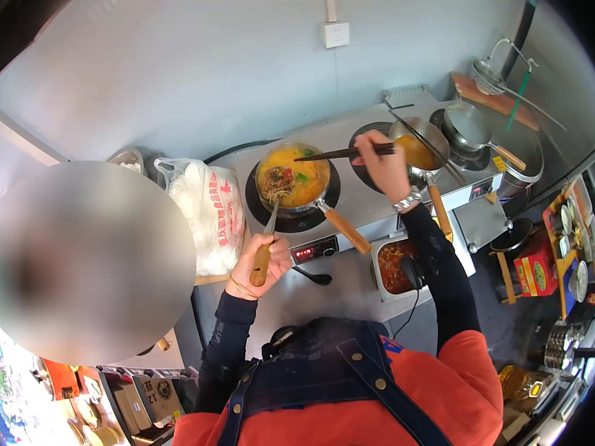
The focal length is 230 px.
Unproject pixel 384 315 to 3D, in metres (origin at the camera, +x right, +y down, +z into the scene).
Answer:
(0.286, 0.296, 0.661)

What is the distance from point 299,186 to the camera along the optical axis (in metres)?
0.613

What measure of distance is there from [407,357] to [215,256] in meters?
0.550

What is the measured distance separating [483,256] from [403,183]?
152.2 cm

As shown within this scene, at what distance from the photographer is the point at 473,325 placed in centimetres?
27.3

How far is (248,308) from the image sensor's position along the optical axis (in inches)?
13.97

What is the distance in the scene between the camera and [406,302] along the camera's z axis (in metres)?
0.656

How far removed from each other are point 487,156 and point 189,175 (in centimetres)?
110.9

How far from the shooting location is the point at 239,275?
341 mm

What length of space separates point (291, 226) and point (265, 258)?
18.99 inches

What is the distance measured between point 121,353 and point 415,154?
120.0cm

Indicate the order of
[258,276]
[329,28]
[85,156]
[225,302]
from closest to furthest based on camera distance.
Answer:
[258,276] < [225,302] < [329,28] < [85,156]

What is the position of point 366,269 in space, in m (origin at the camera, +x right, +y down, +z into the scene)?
(0.233, 0.157, 0.737)

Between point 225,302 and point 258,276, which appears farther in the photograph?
point 225,302

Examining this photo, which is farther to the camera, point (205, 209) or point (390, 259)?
point (390, 259)

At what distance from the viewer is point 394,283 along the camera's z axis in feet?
1.972

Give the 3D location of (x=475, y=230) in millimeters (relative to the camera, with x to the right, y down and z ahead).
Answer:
(682, 28, 676)

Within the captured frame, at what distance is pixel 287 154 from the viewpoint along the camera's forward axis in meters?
0.636

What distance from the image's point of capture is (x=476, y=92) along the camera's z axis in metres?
0.774

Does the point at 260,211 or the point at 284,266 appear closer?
the point at 284,266

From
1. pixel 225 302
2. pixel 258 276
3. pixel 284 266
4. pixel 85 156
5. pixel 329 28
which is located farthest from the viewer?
pixel 85 156

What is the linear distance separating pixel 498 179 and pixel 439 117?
1.152ft

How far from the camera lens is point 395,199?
0.362m
